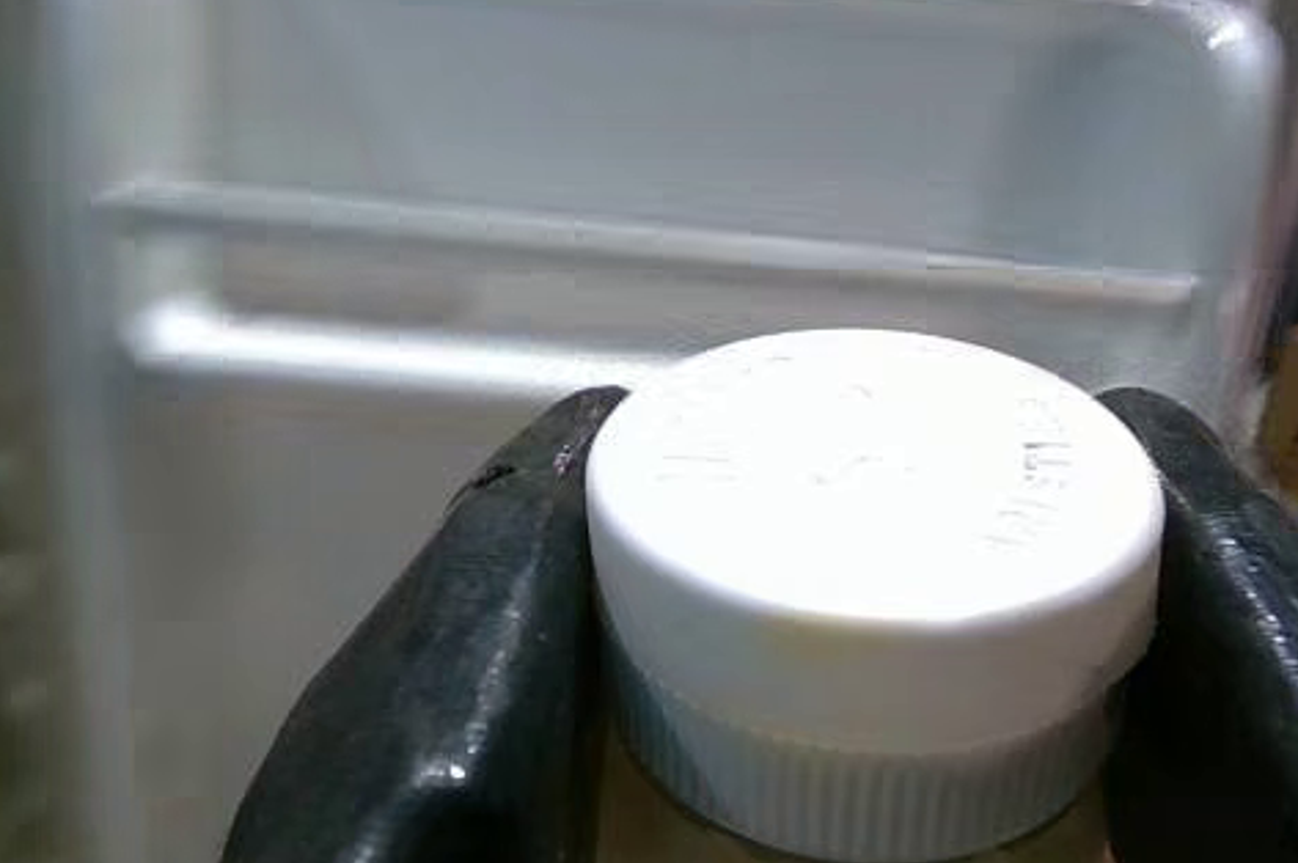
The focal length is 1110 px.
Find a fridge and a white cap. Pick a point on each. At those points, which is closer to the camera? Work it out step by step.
Fridge: at (325, 127), depth ≈ 35.8 cm
White cap: at (875, 545), depth ≈ 6.4 cm
Comparison: 6.4 < 35.8
Answer: white cap
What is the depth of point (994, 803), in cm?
6.5
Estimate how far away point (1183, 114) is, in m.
0.330
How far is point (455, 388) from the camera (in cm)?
34.2
